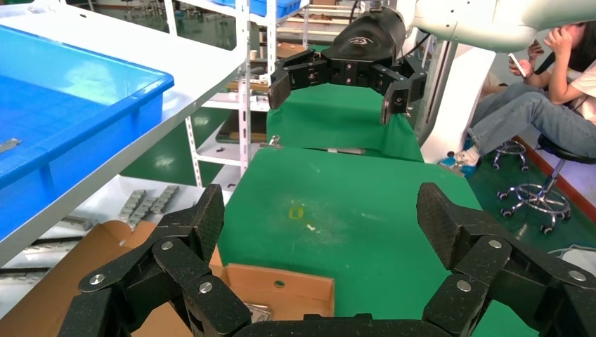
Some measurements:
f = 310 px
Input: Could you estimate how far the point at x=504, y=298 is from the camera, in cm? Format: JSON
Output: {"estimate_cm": 10.0}
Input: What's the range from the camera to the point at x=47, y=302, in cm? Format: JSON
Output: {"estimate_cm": 39.6}
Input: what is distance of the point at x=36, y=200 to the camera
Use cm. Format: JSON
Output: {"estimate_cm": 25.3}
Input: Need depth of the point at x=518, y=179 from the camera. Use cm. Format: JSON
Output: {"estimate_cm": 241.8}
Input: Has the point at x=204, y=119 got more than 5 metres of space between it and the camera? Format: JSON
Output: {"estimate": false}
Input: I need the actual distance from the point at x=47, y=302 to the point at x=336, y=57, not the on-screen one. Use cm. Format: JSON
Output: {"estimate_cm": 47.9}
